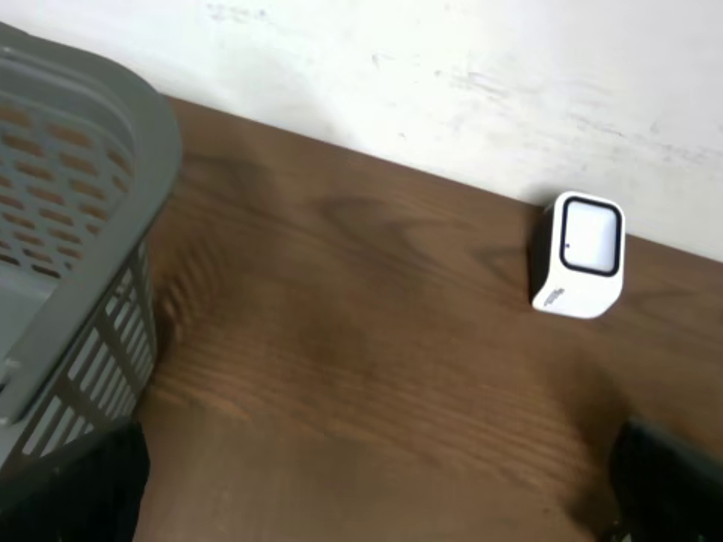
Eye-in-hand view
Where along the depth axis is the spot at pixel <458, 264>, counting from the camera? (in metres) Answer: 0.575 m
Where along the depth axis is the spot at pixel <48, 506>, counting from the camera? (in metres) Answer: 0.071 m
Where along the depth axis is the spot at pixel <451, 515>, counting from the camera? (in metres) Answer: 0.439 m
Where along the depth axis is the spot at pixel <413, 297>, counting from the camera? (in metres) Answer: 0.542 m
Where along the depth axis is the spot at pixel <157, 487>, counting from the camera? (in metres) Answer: 0.411 m
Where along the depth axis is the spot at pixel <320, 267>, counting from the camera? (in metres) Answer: 0.540 m
